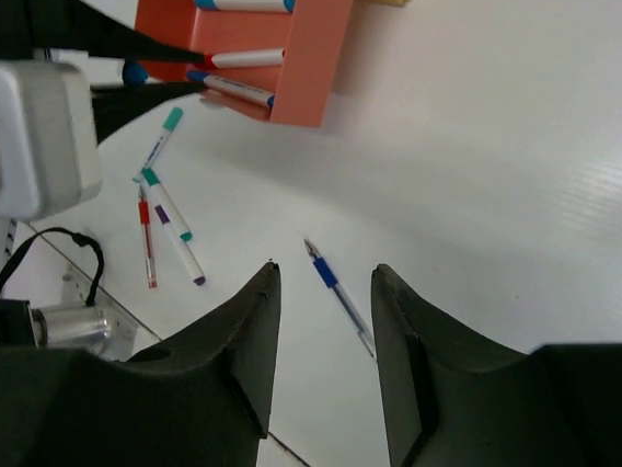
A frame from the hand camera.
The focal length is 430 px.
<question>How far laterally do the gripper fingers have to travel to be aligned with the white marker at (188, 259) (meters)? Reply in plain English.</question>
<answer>Centering the tool tip on the white marker at (188, 259) calls for a sideways translation of 0.169 m to the left.</answer>
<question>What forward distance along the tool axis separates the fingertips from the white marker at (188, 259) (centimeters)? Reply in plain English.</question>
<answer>The forward offset of the white marker at (188, 259) from the gripper's fingertips along the approach axis is 21.2 cm.</answer>
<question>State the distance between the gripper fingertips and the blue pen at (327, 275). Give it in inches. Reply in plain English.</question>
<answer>The blue pen at (327, 275) lies roughly 10.1 in from the fingertips.</answer>
